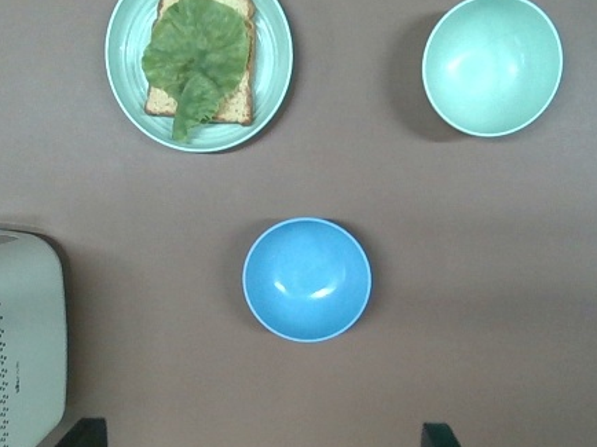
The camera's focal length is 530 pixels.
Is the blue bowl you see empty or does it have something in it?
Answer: The blue bowl is empty.
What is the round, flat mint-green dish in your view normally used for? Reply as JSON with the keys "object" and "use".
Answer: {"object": "plate", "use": "serving food"}
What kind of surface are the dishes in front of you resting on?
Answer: They are resting on a plain, flat greyish-brown surface.
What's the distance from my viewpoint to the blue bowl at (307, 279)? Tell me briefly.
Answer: The camera sees the blue bowl at (307, 279) at a depth of 610 mm.
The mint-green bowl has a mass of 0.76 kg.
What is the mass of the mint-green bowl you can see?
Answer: The mint-green bowl has a mass of 0.76 kg.
